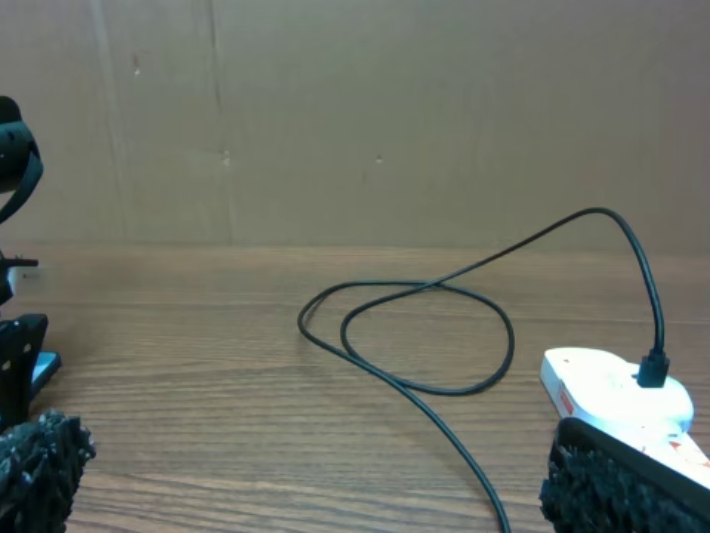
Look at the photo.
Q1. Judging from the image, how far is the surface at (x=141, y=461) from the surface at (x=589, y=307)?
A1. 43.3 centimeters

Q2. Judging from the image, how far is the surface at (x=129, y=30) from the surface at (x=369, y=148)?
A2. 30.1 centimeters

Q3. Judging from the image, how far is the surface at (x=299, y=470) from the surface at (x=593, y=360)?
A3. 23.1 centimeters

Q4. Need depth of the surface at (x=88, y=77) from the camera.
A4. 53.9 centimeters

Q5. Which has the lower depth value, the surface at (x=141, y=461) or the surface at (x=593, y=360)?
A5. the surface at (x=141, y=461)

